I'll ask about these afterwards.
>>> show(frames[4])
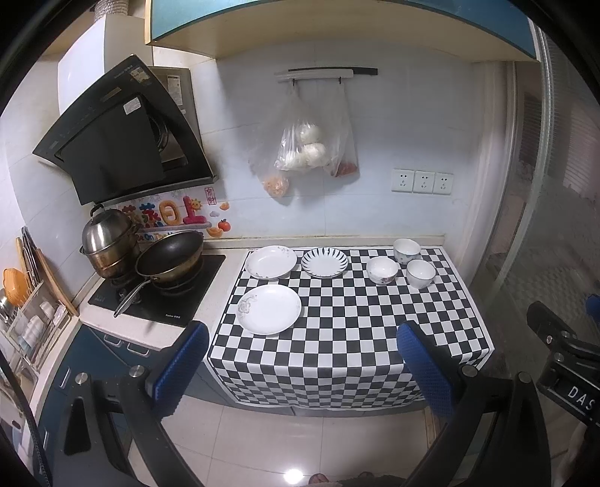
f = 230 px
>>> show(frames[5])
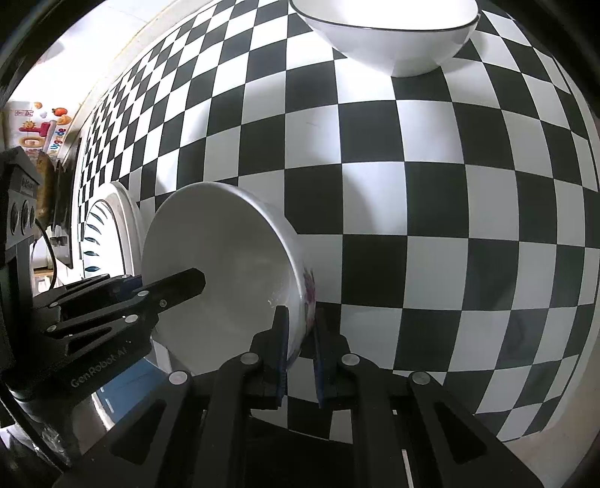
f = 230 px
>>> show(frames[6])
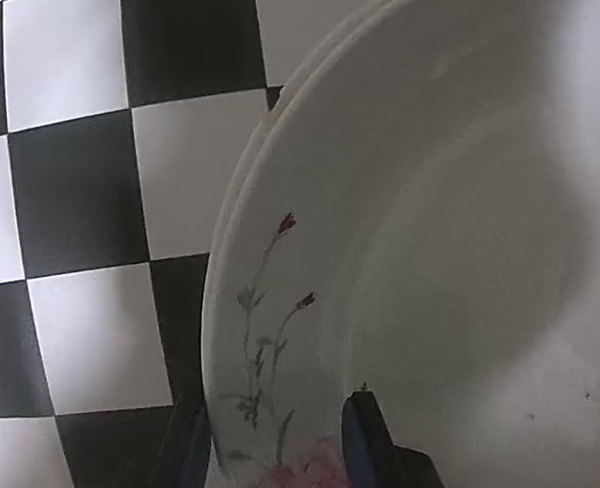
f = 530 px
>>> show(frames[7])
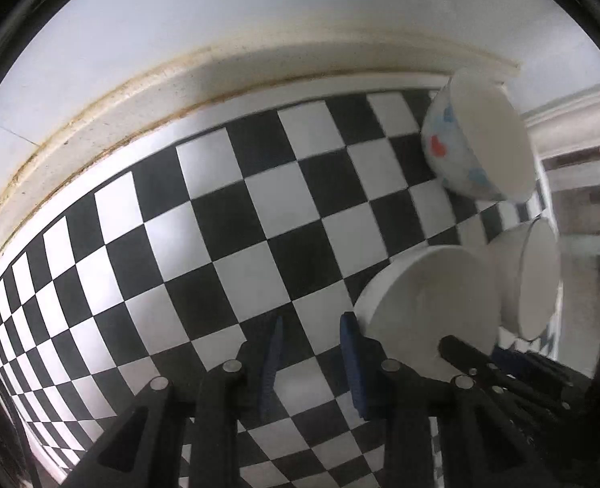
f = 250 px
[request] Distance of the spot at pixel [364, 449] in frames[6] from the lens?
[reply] Approx. 9.7 cm.
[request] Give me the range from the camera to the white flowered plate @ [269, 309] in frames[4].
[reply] Approx. 71.1 cm.
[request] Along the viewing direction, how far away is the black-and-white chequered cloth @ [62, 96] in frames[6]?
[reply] Approx. 13.5 cm.
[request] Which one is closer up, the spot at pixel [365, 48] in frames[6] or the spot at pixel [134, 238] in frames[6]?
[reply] The spot at pixel [365, 48] in frames[6].
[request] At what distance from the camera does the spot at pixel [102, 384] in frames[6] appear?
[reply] Approx. 14.3 cm.
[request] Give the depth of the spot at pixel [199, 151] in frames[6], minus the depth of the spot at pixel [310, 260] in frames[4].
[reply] -76.0 cm.
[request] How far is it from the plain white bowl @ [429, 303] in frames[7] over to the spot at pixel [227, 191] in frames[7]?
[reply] Approx. 15.1 cm.
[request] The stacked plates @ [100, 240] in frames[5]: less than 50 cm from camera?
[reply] Yes.
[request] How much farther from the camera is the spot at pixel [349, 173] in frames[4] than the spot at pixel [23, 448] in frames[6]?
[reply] 61.0 cm.
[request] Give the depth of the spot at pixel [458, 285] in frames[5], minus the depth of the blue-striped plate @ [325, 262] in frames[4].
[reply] -76.7 cm.
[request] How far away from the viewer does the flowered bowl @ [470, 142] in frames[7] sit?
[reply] Approx. 11.9 cm.
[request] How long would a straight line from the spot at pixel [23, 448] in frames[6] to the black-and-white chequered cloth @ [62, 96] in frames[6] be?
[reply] Approx. 10.9 cm.
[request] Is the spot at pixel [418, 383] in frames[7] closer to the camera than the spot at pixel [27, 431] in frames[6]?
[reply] Yes.
